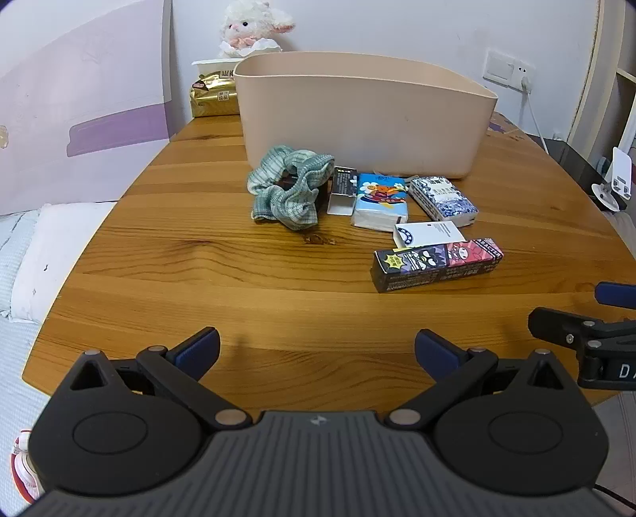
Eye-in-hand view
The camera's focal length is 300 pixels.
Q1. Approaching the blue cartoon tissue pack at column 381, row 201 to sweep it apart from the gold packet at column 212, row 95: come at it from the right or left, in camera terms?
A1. left

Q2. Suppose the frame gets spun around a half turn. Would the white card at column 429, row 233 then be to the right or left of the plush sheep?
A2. left

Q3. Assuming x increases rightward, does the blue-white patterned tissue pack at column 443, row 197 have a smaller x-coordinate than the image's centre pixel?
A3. no

